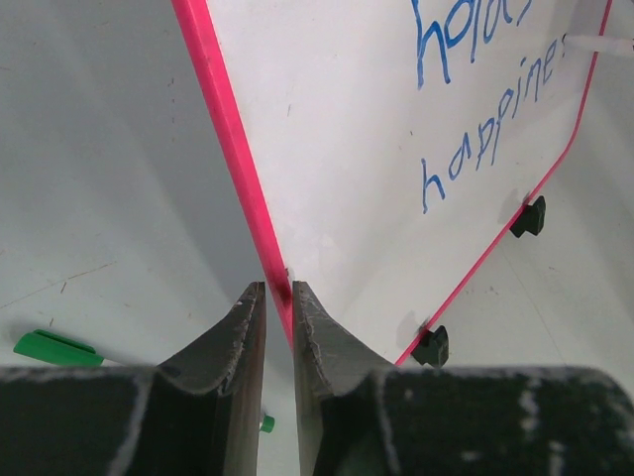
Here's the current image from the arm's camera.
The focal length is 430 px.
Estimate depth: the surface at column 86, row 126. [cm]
26.0 centimetres, roughly.

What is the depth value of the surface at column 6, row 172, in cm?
Looks like 23.2 centimetres.

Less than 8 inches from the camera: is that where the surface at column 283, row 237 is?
yes

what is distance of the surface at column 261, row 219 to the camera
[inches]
Approximately 5.1 inches.

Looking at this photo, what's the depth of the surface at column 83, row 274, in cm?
Approximately 23.1 centimetres.

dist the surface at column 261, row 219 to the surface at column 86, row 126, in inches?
Roughly 7.7 inches.

